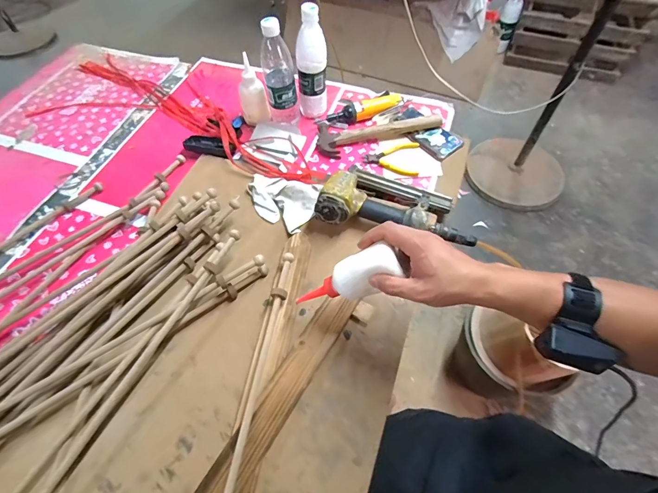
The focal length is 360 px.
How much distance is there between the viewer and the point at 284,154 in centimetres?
73.8

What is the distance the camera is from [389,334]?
55.3 cm

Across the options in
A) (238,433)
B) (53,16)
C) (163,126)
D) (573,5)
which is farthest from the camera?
(53,16)

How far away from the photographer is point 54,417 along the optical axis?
1.588ft

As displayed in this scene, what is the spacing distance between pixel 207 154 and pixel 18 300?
0.417 m

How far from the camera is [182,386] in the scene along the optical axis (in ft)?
1.687

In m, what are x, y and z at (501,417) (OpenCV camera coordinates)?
(0.252, 0.249, 0.520)

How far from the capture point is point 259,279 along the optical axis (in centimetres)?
59.8

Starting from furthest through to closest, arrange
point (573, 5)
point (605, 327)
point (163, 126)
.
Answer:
1. point (573, 5)
2. point (163, 126)
3. point (605, 327)

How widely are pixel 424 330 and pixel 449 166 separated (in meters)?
0.653

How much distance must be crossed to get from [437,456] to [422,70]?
162.5 centimetres

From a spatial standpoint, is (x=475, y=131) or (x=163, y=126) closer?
(x=163, y=126)

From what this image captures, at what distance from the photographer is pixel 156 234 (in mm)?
594

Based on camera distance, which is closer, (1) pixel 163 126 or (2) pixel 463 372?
(1) pixel 163 126

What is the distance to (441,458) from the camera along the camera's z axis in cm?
48.1

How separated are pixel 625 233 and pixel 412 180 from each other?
1.074 m

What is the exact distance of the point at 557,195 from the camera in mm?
1385

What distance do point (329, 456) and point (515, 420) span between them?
27.5 cm

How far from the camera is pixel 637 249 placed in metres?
1.257

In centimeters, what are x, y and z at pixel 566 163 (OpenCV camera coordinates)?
(97.1, -34.0, 145.3)

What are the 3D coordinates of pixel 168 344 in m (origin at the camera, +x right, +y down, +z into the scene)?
(-0.246, 0.150, 0.544)

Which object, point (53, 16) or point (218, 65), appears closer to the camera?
point (218, 65)

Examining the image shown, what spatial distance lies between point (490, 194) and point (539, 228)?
0.710 feet
